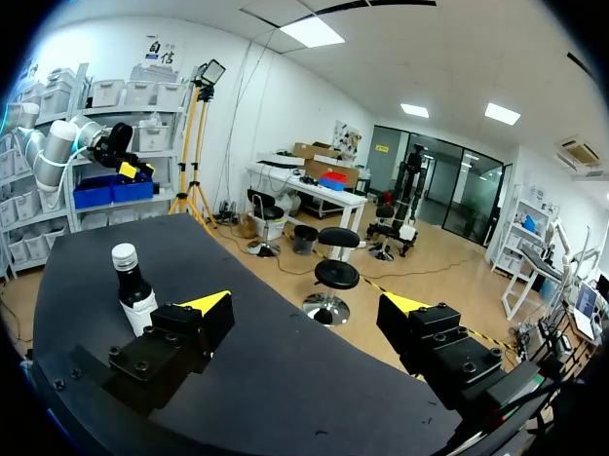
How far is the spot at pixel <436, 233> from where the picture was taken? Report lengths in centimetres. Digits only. 336.0
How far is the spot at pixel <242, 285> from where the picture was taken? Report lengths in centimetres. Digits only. 48.2
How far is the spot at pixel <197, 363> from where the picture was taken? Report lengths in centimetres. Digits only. 6.2
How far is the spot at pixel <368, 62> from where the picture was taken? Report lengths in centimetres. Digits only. 180.0
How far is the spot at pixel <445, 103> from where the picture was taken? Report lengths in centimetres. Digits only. 201.6
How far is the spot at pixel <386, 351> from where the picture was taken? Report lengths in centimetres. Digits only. 107.3
